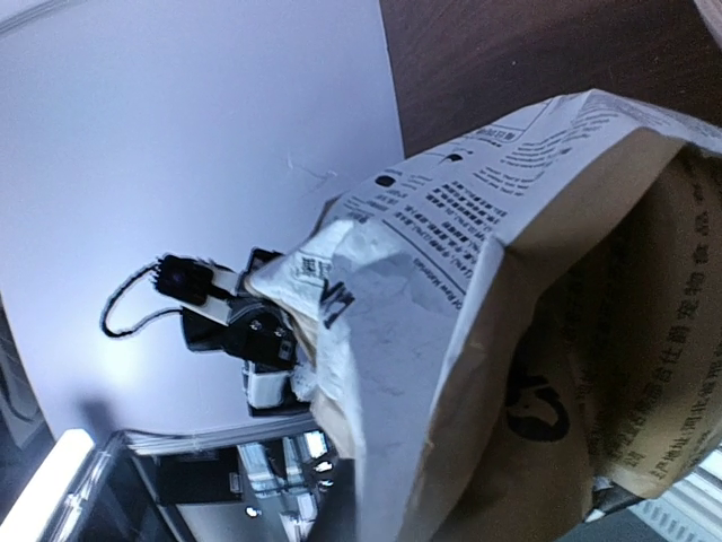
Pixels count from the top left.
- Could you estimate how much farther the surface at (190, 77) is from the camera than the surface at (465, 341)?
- 57.0 centimeters
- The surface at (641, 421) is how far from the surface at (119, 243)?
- 80.2 centimeters
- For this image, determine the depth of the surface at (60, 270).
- 61.7 centimeters
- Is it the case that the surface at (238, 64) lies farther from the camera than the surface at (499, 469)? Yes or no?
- yes
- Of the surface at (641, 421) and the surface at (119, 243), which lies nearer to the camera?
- the surface at (641, 421)
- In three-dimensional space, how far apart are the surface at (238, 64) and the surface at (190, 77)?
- 10.0 centimeters
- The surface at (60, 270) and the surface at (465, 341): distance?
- 85.5 centimeters
